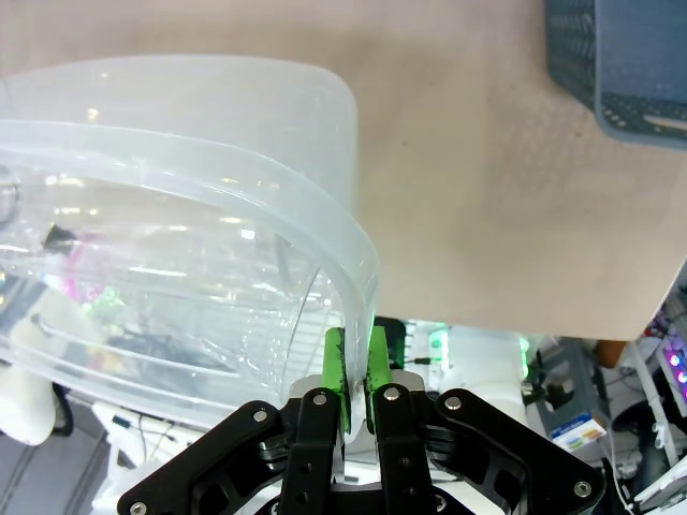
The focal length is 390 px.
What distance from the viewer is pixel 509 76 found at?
0.296 m

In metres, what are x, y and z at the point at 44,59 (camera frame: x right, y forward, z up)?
(-0.360, 0.322, 0.250)

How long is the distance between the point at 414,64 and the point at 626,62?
0.207 meters

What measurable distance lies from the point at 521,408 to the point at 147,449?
944 mm

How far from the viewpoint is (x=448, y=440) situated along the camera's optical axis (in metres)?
0.099

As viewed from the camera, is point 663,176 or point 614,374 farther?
point 614,374

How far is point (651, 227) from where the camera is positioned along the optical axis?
0.352 meters

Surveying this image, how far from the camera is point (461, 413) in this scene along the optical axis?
0.325 ft

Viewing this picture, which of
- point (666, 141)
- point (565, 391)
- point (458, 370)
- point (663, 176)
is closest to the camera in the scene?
point (666, 141)

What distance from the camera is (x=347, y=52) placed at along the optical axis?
1.005 ft

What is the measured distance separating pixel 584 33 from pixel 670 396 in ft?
7.267

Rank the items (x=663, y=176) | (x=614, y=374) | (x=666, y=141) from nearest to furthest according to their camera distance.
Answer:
1. (x=666, y=141)
2. (x=663, y=176)
3. (x=614, y=374)

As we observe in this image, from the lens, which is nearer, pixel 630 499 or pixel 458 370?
pixel 458 370

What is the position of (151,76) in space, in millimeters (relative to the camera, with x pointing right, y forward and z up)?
(-187, 319, 185)

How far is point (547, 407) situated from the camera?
1.497 metres

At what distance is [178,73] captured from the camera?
318 mm

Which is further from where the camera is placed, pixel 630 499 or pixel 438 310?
pixel 630 499

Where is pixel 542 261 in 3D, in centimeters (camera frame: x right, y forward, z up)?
(22.4, 40.1, 0.6)

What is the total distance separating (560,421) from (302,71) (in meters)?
1.637

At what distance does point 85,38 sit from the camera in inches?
12.17

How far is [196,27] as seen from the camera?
0.303 metres

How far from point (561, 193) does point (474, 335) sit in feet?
1.013

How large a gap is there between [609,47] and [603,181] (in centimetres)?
13.9
